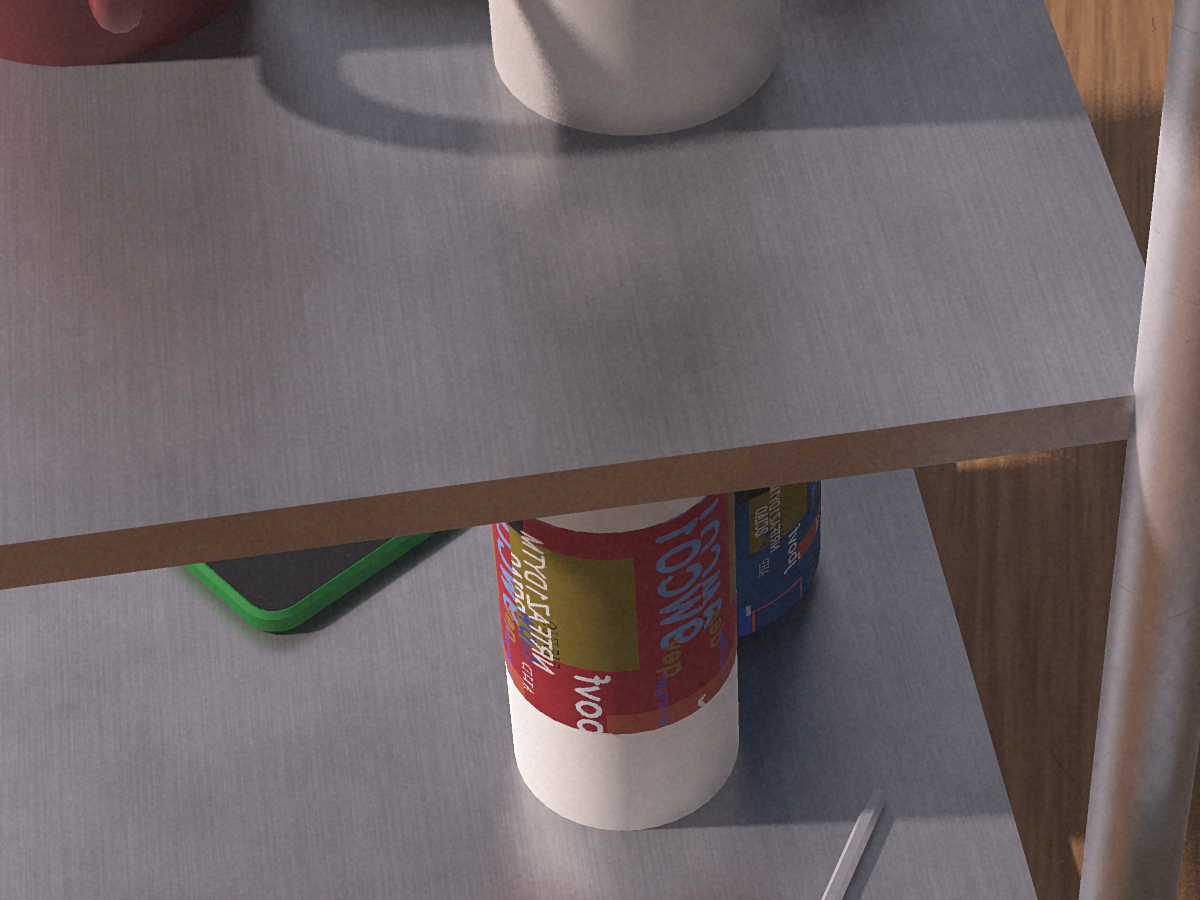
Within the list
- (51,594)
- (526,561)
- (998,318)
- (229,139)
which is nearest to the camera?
(998,318)

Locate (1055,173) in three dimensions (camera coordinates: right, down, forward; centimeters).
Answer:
(9.0, -5.5, 63.4)

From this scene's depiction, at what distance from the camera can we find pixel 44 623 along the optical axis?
0.894m

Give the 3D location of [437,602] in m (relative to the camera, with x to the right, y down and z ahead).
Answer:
(-0.045, 0.042, 0.893)

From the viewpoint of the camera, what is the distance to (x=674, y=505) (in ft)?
2.469

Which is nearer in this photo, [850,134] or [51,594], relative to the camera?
[850,134]

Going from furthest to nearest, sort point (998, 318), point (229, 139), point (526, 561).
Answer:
point (526, 561)
point (229, 139)
point (998, 318)

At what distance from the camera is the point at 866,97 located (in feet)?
2.141

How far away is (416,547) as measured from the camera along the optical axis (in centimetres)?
90.8

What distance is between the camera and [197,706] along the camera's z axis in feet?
2.858

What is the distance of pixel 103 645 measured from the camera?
88.8 centimetres

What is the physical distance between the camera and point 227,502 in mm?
582

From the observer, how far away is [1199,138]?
21.13 inches

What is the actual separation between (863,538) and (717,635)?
115 millimetres

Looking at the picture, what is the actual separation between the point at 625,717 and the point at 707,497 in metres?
0.072

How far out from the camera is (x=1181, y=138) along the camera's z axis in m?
0.540

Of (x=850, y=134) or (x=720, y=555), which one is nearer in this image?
(x=850, y=134)

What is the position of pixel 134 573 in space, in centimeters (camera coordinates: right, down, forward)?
(-13.1, 3.5, 90.6)

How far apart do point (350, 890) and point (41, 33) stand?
26.2cm

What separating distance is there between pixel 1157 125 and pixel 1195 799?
273 millimetres

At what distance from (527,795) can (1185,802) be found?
22.5cm

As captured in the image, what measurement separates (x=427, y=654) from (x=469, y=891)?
81 millimetres

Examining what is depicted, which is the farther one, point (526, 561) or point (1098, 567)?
point (1098, 567)
